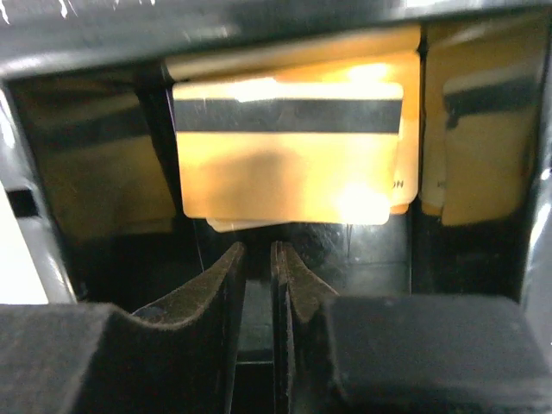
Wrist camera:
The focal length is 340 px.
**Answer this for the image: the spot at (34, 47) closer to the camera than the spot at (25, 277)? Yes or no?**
Yes.

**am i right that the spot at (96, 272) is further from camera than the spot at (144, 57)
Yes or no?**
Yes.

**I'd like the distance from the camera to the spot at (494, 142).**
Approximately 8 cm.

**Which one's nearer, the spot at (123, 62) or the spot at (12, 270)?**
The spot at (123, 62).

